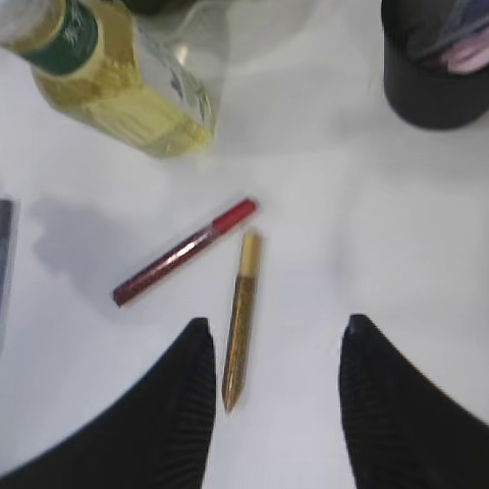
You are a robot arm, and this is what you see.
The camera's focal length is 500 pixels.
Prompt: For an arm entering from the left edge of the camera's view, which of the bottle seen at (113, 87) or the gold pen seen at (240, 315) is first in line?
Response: The bottle.

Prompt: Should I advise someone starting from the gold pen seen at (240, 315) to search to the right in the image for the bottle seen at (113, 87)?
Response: No.

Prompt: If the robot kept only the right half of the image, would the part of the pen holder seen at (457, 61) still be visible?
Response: Yes.

